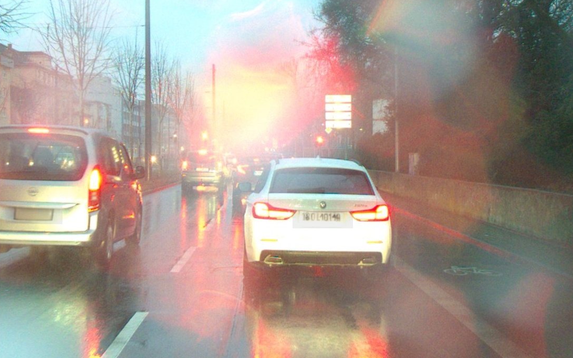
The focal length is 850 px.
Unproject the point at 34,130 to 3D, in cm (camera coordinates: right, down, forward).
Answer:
(-313, -57, 1053)

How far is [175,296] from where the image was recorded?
9.63m

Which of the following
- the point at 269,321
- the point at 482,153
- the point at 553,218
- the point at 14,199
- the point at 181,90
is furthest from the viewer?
the point at 181,90

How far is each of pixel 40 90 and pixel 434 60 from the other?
67.9 ft

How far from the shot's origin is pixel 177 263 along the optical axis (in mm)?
10533

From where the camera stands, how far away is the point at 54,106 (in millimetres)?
10327

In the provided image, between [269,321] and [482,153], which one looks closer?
[269,321]

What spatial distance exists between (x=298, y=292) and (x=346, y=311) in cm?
58

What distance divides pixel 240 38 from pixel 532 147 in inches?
1625

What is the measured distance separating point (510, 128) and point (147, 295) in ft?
44.1

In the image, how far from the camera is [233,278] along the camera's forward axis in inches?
382

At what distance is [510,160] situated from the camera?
21.3m

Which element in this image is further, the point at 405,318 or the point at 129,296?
the point at 129,296

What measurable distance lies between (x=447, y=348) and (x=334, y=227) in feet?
5.90

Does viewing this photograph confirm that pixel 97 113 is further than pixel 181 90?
No

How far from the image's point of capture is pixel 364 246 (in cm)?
981

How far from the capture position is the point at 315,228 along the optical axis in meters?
9.79

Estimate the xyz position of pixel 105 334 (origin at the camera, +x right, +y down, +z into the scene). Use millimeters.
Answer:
(-2193, 1795, 10307)

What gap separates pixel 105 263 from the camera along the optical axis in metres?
10.4

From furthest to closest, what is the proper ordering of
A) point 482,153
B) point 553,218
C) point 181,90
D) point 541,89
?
point 181,90, point 482,153, point 541,89, point 553,218

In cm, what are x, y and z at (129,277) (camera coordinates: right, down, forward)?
(-193, 115, 1043)

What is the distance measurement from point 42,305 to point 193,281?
1945mm

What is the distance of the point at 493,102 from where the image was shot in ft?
67.5
